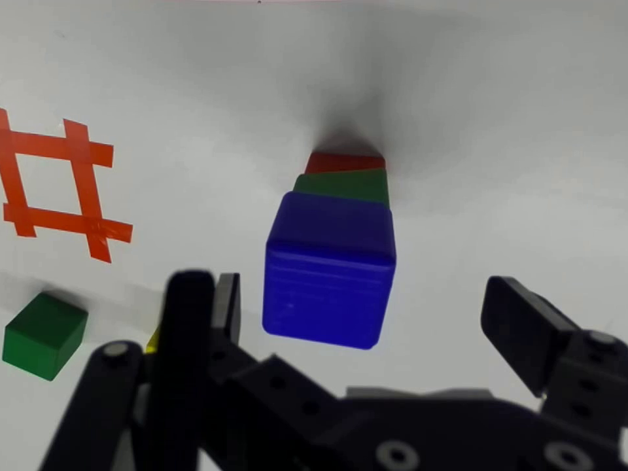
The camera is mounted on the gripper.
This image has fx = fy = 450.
[INFO] further back: the surface at (235, 206) or the surface at (584, 129): The surface at (235, 206)
[INFO] further back: the surface at (46, 207) or the surface at (249, 63): The surface at (46, 207)
[INFO] further back: the surface at (622, 394) or the surface at (191, 212): The surface at (191, 212)
[INFO] spatial distance the surface at (143, 40) to the surface at (46, 207): 0.170 m
